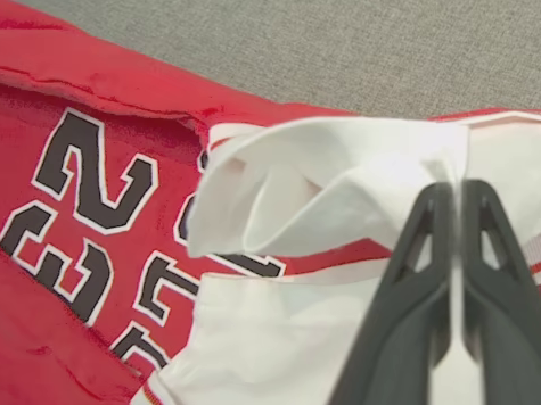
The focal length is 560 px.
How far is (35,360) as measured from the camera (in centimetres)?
29.1

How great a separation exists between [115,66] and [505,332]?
0.260 meters

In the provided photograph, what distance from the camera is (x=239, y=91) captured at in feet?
0.955

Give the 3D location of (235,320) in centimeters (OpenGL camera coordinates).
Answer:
(-1.2, -4.5, -23.6)

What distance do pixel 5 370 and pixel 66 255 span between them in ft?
0.182

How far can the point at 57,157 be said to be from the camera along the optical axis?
0.324 metres

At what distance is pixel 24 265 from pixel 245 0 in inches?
6.76

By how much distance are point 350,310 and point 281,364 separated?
0.033 metres

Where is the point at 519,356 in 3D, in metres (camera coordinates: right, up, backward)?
(0.030, -0.019, -0.066)

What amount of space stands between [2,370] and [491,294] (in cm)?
27.4

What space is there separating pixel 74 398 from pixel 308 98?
0.163 m

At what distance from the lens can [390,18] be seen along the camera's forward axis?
0.271m

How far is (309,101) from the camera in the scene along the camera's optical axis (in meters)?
0.272

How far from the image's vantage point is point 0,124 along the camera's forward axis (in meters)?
0.349

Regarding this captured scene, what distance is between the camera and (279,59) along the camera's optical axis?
0.950ft

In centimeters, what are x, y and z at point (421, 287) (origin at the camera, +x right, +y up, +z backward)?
(2.1, -1.2, -7.8)

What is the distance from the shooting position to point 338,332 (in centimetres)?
21.1

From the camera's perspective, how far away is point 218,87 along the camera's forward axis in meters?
0.278
